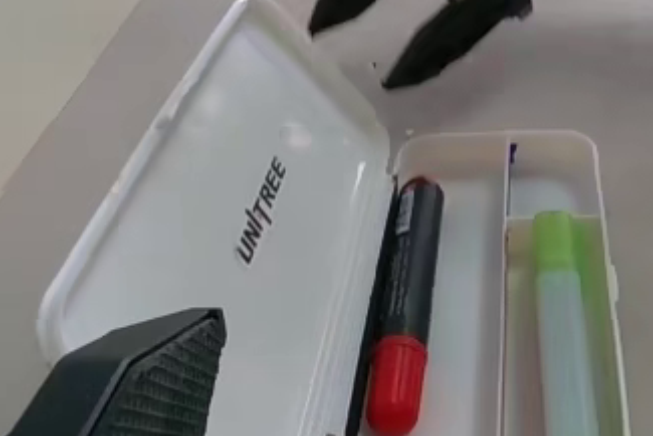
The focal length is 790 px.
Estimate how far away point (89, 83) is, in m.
0.444
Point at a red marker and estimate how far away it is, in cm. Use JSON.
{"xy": [392, 408], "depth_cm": 23.9}
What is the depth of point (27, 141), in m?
0.402
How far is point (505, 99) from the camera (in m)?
0.385
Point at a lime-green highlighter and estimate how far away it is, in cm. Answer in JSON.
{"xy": [571, 428], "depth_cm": 23.9}
